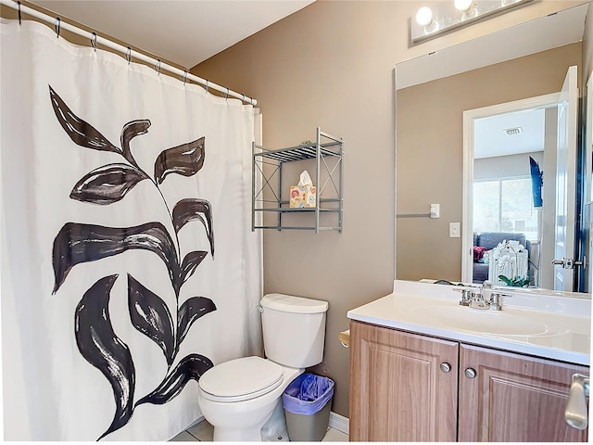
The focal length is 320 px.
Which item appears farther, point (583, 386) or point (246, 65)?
point (246, 65)

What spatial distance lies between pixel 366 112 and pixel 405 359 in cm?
122

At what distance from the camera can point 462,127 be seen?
1.48 m

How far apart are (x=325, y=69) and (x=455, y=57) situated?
695mm

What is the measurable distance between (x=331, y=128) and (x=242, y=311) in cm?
128

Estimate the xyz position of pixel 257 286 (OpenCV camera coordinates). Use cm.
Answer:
(-27, 43, 217)

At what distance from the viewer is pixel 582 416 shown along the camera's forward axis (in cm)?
54

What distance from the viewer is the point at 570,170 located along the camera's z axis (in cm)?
125

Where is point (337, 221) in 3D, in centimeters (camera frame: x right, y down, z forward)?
(24, -1, 183)

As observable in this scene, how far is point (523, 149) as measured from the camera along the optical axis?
4.35 ft

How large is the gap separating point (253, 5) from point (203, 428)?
250cm

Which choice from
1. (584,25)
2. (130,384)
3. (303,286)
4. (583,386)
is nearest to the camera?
(583,386)

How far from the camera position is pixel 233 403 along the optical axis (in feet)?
4.71

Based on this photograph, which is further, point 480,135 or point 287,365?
point 287,365

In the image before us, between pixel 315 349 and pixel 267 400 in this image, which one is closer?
pixel 267 400

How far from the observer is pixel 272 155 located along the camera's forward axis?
197cm

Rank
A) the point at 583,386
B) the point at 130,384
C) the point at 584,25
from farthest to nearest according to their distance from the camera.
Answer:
the point at 130,384
the point at 584,25
the point at 583,386

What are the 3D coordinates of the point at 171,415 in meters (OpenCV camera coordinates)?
(-0.67, 1.04, 1.71)

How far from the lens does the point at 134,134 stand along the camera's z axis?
62.8 inches

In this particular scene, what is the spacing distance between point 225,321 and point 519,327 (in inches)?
59.9

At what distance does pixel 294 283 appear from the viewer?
204cm

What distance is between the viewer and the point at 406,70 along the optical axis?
158cm

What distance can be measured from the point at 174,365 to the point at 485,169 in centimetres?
185
